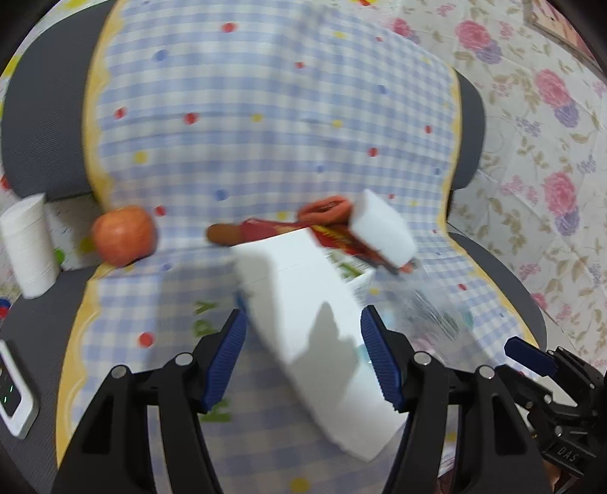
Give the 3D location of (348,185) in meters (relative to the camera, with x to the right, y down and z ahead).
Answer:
(0.067, -0.092, 0.339)

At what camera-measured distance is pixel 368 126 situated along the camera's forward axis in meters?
0.295

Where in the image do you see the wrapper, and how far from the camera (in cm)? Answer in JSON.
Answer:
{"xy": [430, 312], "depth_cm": 23.7}

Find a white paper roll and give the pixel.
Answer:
(28, 247)

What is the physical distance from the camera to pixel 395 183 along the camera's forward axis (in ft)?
1.201

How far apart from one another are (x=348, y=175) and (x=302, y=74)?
0.157 metres

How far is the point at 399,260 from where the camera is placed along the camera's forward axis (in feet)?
0.752

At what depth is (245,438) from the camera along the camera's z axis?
114mm

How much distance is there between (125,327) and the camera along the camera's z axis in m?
0.161

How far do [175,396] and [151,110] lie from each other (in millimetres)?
254

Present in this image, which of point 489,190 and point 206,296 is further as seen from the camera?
point 489,190

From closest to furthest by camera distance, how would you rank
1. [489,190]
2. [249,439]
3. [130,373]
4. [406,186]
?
[130,373] → [249,439] → [406,186] → [489,190]

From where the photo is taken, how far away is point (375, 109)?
0.285 metres

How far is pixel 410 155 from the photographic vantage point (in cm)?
34.4

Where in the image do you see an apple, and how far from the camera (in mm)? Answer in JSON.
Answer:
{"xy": [124, 235], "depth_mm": 198}

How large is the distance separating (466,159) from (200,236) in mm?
519

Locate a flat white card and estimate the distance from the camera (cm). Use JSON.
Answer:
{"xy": [311, 323], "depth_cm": 14.7}

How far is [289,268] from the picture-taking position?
165 mm

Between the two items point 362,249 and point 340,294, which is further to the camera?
point 362,249

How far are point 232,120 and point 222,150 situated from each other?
0.035m

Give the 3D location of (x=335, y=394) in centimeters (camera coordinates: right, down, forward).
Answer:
(2.0, 9.0, 12.4)
